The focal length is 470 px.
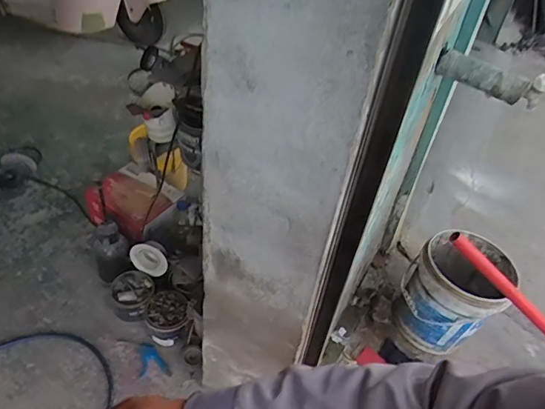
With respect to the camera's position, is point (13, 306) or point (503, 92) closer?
point (503, 92)

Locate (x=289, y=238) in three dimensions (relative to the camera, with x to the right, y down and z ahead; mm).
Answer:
(30, 63, 854)

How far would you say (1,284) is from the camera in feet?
5.383

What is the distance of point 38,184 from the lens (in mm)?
2047

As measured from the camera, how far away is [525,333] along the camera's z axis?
170.2 cm

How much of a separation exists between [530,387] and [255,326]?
2.643 ft

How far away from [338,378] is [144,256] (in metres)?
1.305

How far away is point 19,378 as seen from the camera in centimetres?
141.4

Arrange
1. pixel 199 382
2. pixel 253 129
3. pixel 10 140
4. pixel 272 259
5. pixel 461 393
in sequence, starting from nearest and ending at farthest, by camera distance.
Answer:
pixel 461 393 → pixel 253 129 → pixel 272 259 → pixel 199 382 → pixel 10 140

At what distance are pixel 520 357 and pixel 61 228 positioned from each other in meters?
1.816

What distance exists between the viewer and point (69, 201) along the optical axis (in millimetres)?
1993

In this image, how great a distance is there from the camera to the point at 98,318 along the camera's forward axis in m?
1.588

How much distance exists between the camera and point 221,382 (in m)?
1.367

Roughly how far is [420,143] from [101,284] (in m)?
1.228

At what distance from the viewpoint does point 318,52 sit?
625 millimetres

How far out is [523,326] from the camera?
5.625ft

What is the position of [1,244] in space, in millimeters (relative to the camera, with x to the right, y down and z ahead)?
(-1087, 159, 1800)

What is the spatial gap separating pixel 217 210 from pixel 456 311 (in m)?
0.926

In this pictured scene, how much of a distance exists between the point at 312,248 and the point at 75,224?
140.5 cm

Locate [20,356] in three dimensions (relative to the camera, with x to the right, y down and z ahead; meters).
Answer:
(-0.815, 0.490, 1.453)

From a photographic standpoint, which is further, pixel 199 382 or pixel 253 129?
pixel 199 382

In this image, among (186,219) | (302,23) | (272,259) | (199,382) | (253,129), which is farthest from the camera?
(186,219)

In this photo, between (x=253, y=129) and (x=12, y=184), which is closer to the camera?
(x=253, y=129)
